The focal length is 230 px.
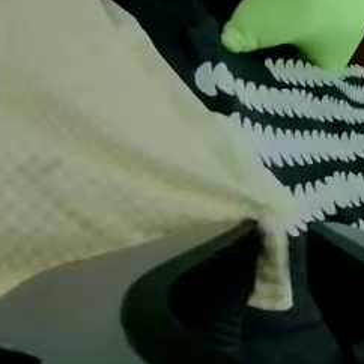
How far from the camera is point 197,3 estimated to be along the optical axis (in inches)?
9.13

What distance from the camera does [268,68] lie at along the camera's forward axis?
0.884 feet

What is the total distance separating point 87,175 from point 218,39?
210 mm

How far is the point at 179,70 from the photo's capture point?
8.01 inches

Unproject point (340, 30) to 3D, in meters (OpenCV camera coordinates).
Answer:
(0.227, -0.227, 0.231)

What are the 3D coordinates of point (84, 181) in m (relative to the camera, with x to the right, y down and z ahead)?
(-0.062, 0.001, 0.155)

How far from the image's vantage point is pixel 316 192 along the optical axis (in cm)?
21.9

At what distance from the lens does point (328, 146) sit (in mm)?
252

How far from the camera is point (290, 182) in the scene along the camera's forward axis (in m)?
0.21

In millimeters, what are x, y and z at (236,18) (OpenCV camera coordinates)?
(56, -208, 240)

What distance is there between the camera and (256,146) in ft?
0.70

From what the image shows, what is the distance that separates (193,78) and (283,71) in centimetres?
16.3

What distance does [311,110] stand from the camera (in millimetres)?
266

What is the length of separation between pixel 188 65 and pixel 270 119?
0.353 ft

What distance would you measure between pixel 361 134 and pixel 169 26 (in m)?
0.33

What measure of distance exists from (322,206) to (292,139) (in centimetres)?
8.5

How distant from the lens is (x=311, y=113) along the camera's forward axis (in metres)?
0.26
